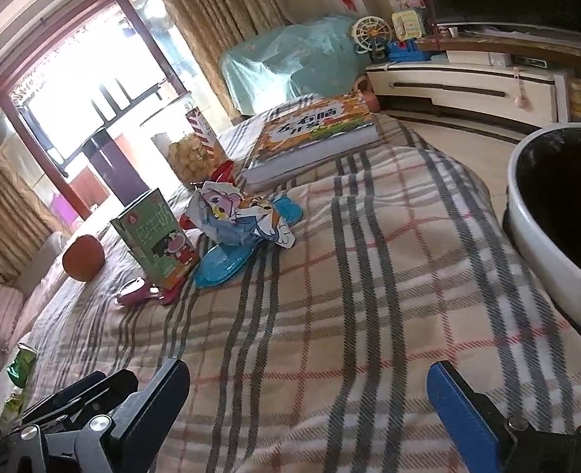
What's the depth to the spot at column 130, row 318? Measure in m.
0.261 m.

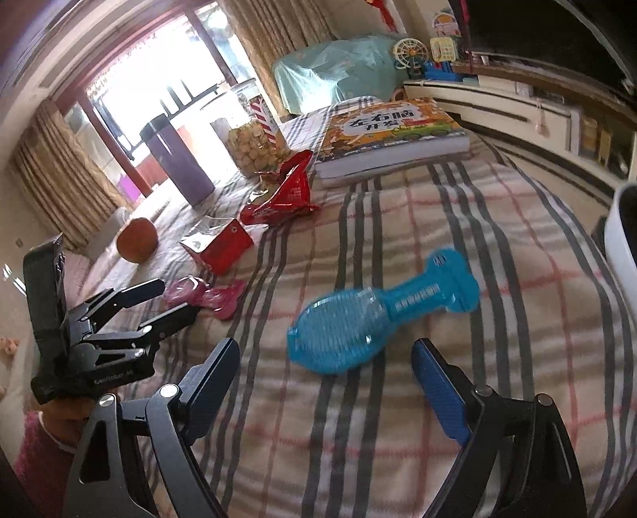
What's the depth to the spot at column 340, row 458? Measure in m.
0.091 m.

